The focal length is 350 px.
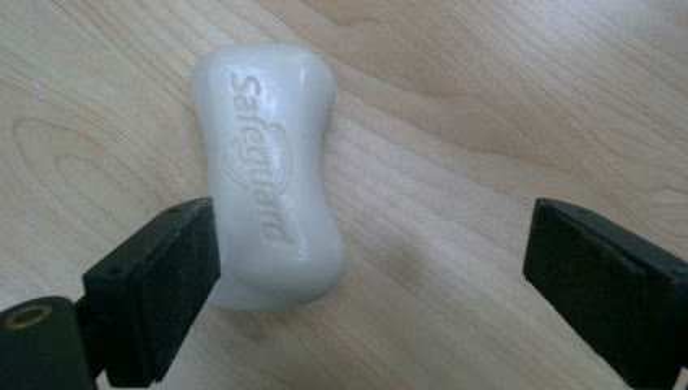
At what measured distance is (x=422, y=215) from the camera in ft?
0.474

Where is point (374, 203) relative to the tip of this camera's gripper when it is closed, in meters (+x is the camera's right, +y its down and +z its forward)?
(0.004, -0.003, 0.031)

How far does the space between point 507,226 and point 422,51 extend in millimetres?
84

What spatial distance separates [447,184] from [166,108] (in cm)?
11.9

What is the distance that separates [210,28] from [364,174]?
3.55 inches

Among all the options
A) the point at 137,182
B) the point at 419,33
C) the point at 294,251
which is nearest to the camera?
the point at 294,251

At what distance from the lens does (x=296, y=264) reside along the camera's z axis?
11.1 cm

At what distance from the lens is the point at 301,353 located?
0.433 ft

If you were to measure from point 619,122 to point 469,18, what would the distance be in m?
0.083

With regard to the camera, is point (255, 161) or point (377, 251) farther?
point (377, 251)

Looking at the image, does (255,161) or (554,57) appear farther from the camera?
(554,57)

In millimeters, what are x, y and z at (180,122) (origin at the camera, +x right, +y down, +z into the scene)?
(-65, -29, 141)

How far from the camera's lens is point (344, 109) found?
149 mm

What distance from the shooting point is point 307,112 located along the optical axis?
119 millimetres

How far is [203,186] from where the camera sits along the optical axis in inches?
5.45

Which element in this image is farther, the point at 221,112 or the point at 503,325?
the point at 503,325

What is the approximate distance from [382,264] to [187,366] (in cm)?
8.1

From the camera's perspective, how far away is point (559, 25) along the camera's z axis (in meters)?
0.164

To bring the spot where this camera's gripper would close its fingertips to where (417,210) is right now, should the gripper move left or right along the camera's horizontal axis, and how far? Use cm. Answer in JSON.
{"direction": "right", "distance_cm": 2.2}

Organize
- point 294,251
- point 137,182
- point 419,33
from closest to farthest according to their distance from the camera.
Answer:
point 294,251
point 137,182
point 419,33

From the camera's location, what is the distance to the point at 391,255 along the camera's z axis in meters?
0.141

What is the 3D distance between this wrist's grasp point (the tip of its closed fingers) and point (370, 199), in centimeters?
3.2

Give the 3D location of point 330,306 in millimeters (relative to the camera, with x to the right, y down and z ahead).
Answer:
(-5, 43, 136)

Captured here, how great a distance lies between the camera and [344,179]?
0.472 feet

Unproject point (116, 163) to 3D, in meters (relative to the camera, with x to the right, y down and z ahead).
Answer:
(-0.089, -0.012, 0.137)

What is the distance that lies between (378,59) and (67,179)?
0.134m

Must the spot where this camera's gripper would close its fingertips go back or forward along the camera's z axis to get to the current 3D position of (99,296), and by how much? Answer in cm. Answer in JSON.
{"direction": "back", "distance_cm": 5.4}
